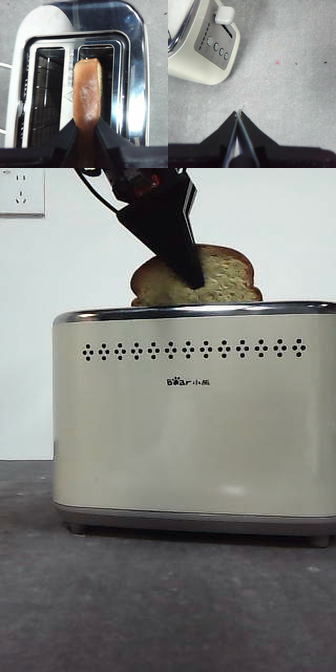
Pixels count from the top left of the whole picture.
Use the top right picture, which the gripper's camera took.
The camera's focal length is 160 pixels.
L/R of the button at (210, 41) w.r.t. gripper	left
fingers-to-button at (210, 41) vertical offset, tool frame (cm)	up 4
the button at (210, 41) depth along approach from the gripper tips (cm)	14
